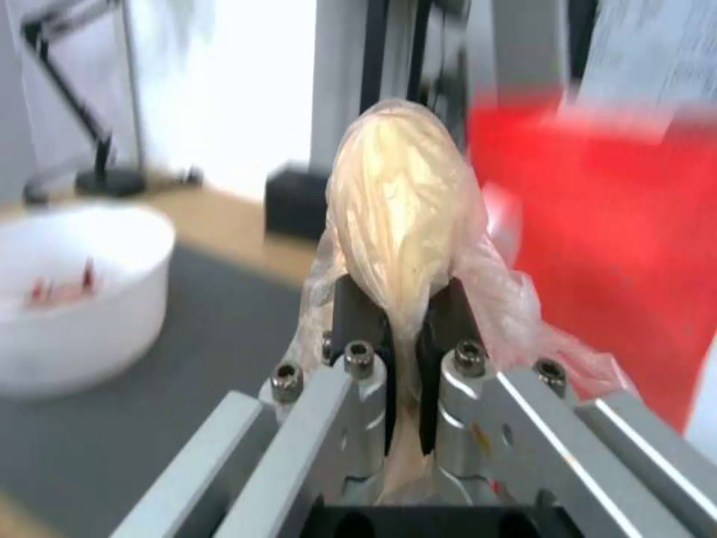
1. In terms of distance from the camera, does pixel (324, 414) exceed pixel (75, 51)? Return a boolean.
False
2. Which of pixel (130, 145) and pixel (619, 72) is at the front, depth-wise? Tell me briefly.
Pixel (130, 145) is nearer.
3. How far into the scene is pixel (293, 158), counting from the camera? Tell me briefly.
About 0.886 metres.
